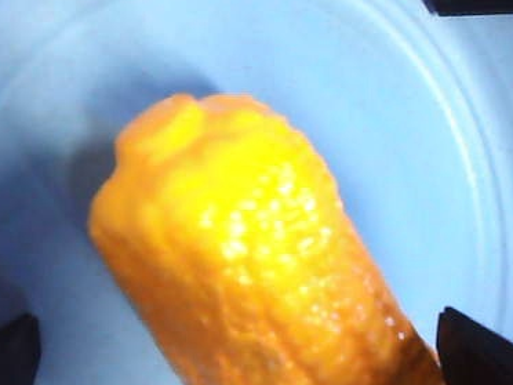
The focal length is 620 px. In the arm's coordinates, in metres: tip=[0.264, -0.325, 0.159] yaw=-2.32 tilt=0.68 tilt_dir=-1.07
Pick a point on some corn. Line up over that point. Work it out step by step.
Corn: pixel (258, 287)
Where the gripper would land: (245, 328)
Gap right in the image ≈ -0.003 m
Gap up in the image ≈ 0.006 m
Image right, in the arm's axes = (cos(yaw), sin(yaw)) = (cos(-2.32), sin(-2.32)) = (-0.681, -0.732)
Image up, in the arm's axes = (-sin(yaw), cos(yaw)) = (0.732, -0.681)
Move = gap right × image right + gap up × image up = -0.003 × (-0.681, -0.732) + 0.006 × (0.732, -0.681) = (0.006, -0.002) m
Target = tip + move = (0.264, -0.325) + (0.006, -0.002) = (0.270, -0.327) m
Length of the move = √(0.006² + (-0.002)²) = 0.006 m
Already lined up (within 0.02 m)? 0.006 < 0.02, so yes
